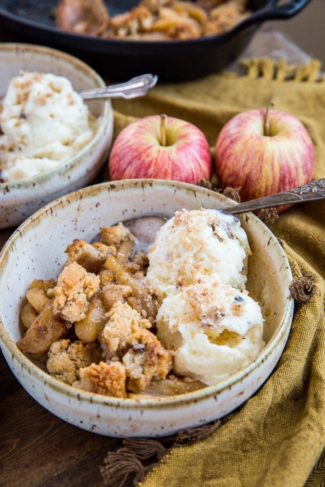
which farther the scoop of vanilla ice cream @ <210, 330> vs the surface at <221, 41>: the surface at <221, 41>
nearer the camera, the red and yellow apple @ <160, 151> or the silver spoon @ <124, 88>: the red and yellow apple
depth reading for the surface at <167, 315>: 0.387 metres
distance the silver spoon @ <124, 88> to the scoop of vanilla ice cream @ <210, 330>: 0.252 metres
